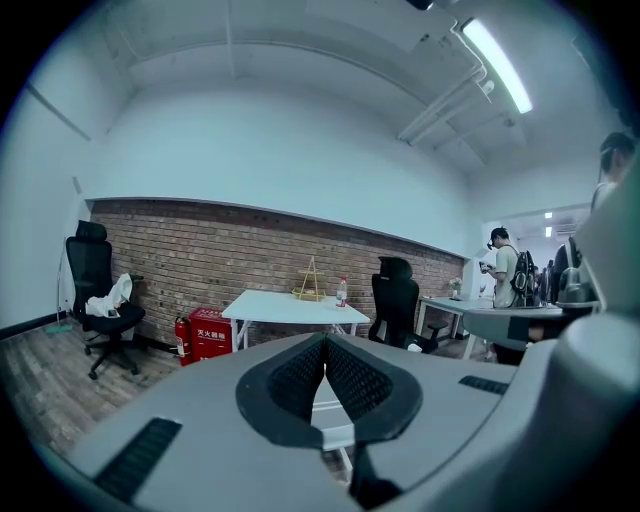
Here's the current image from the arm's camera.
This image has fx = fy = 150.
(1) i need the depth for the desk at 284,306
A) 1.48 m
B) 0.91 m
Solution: B
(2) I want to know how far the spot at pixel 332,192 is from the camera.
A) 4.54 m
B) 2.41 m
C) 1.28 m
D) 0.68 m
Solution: C
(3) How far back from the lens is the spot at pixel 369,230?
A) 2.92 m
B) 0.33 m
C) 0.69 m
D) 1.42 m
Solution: D
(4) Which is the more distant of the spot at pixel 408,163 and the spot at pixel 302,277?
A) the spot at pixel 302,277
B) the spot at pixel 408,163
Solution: B
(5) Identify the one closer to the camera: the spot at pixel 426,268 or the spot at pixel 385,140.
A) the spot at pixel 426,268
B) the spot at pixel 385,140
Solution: B
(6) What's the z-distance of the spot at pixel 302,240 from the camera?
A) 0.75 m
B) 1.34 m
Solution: B
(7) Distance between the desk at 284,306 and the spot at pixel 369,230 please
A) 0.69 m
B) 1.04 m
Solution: B
